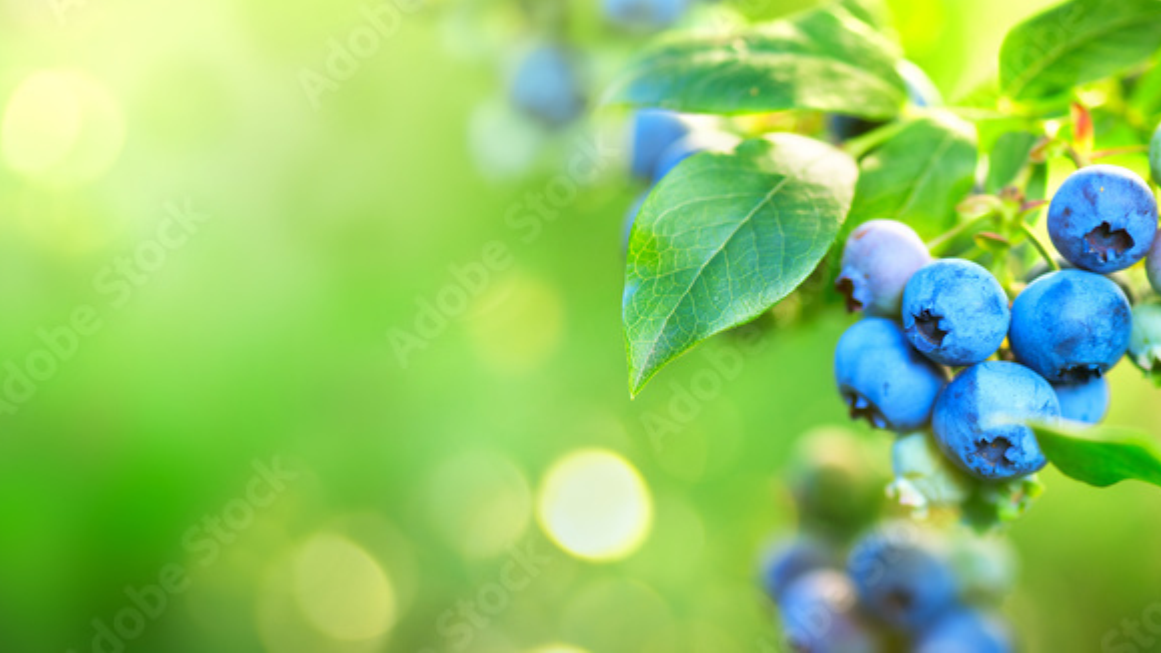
Find the depth of the blueberry cluster at 1051,319.
(A) 17.6 centimetres (B) 35.6 centimetres
(A)
In this picture, how far from the camera is the green leaf at 771,69?
(A) 12.5 centimetres (B) 19.5 centimetres
(B)
Say whether the blueberry at 993,419 is located less than 10 centimetres from the camera that shot this.
(A) No (B) Yes
(A)
